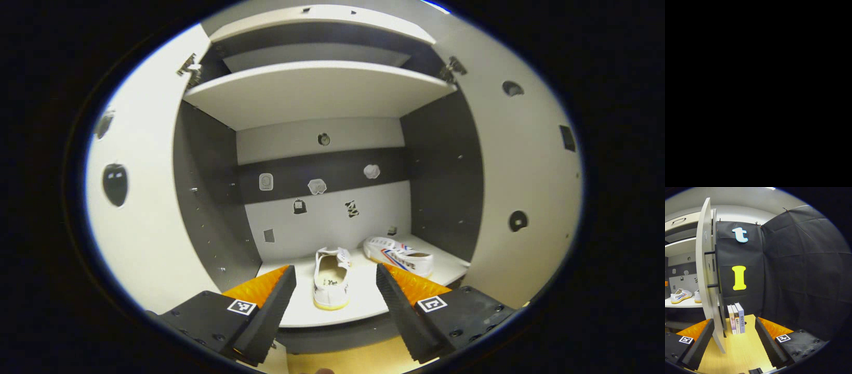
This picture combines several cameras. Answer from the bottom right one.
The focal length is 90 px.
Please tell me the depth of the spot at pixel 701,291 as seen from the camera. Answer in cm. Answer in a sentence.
The picture puts the spot at pixel 701,291 at a depth of 14.8 cm.
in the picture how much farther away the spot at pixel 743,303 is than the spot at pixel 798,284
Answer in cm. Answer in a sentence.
How much farther the spot at pixel 743,303 is than the spot at pixel 798,284 from the camera: 22.1 cm.
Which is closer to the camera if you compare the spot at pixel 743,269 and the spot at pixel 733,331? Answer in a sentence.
Of the spot at pixel 743,269 and the spot at pixel 733,331, nearest the camera position is the spot at pixel 733,331.
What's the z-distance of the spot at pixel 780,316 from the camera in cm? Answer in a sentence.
The range from the camera to the spot at pixel 780,316 is 86.2 cm.
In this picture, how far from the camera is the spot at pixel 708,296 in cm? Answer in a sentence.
The spot at pixel 708,296 lies at roughly 17.9 cm from the camera.
